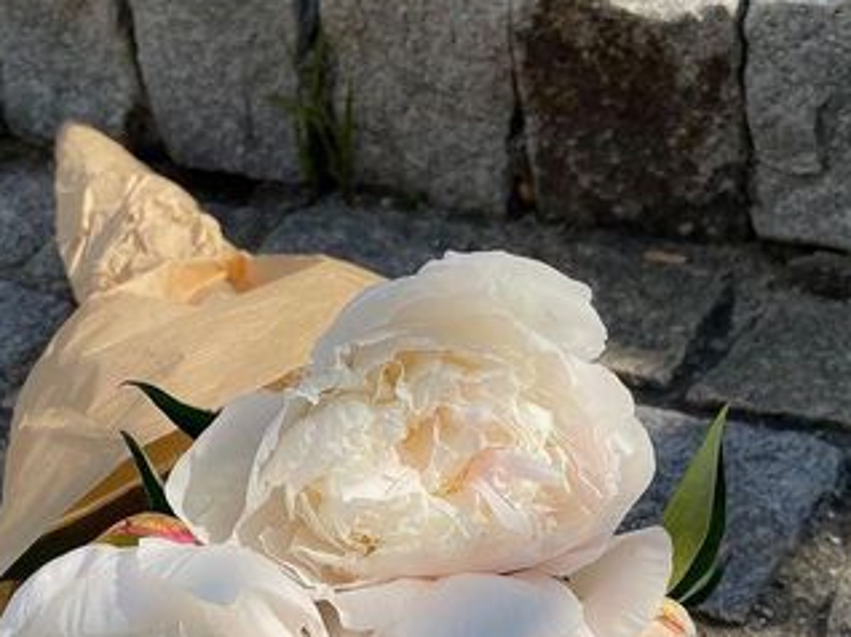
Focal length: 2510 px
The cream peony bloom near column 432, row 434 lies at roughly 82.7 centimeters from the camera.
The green leaf near column 699, row 515 lies at roughly 94.5 centimeters from the camera.
Point column 846, row 600 lies at roughly 107.2 centimeters from the camera.
Point column 619, row 65 lies at roughly 124.7 centimeters from the camera.
Point column 496, row 624 lies at roughly 78.8 centimeters from the camera.
Point column 293, row 483 lies at roughly 82.3 centimeters from the camera.
The Euclidean distance from the cream peony bloom near column 432, row 434 to the green leaf near column 699, row 515 measures 15.7 centimeters.
